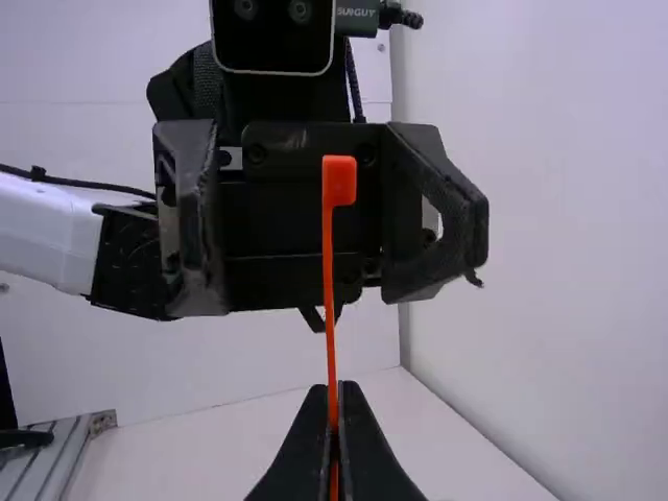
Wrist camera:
camera range gap point (502,392) over point (453,185) - 59 cm.
nearest to cam (point (386,450)|point (609,166)) - Point (386,450).
point (237,69) z-depth - 15 cm.
depth of point (558,416) - 58 cm.
depth of point (357,126) - 15 cm.
direct distance point (453,185)–point (386,450) - 6 cm.
